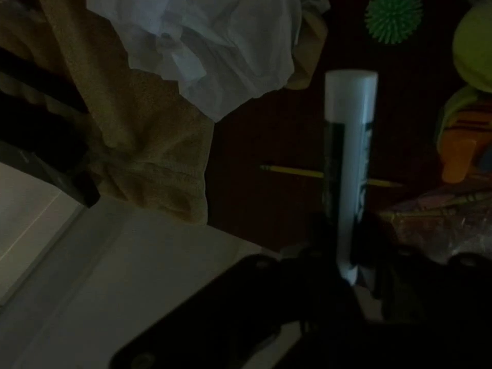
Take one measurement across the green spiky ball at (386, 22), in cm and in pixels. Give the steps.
Real span ≈ 3.9 cm
Opposite edges: (365, 22), (420, 22)
Span in pixels = 420 − 365 = 55 px
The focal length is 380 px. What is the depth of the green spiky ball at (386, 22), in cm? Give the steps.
Depth = focal length × real span / span in pixels = 380 × 3.9 / 55 = 26.9 cm
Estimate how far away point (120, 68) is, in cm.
42.2
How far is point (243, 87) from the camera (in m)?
0.384
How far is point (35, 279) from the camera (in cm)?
179.3
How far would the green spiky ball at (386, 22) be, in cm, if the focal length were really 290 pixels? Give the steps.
Depth = focal length × real span / span in pixels = 290 × 3.9 / 55 = 20.6 cm
